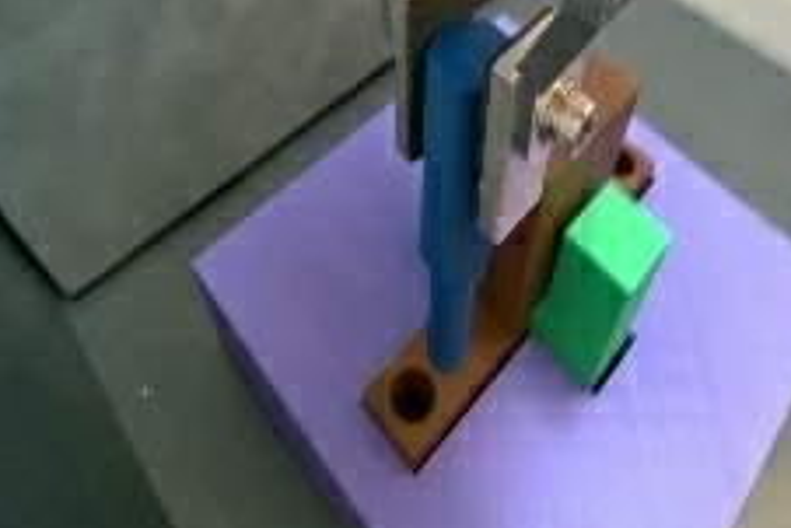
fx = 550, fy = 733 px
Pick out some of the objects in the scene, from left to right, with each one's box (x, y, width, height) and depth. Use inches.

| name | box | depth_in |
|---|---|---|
| brown block with holes | [364, 52, 287, 420] | 9.6 |
| green block | [532, 182, 140, 206] | 7.9 |

